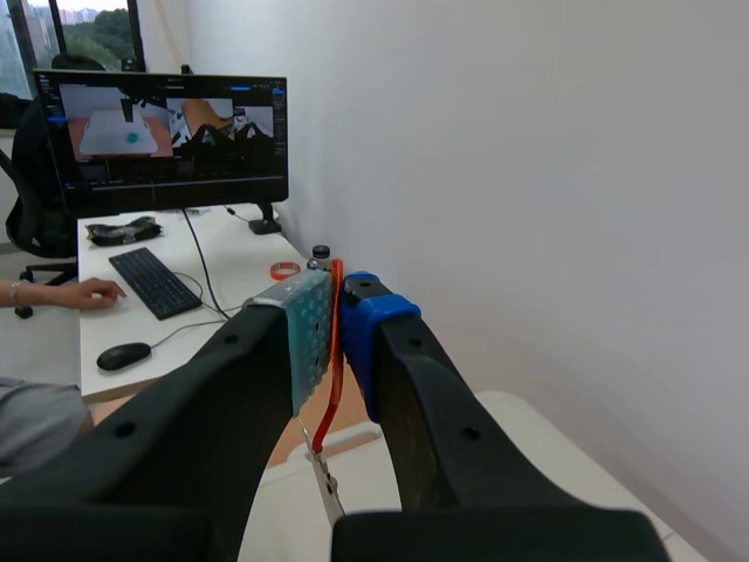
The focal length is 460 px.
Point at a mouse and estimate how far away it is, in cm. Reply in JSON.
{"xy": [121, 356], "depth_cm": 97.5}
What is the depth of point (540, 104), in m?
0.700
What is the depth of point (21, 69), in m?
2.694
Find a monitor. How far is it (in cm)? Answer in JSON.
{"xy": [142, 141], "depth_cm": 123.7}
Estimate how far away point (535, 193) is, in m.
0.742
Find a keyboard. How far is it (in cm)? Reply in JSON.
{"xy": [167, 297], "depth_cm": 121.0}
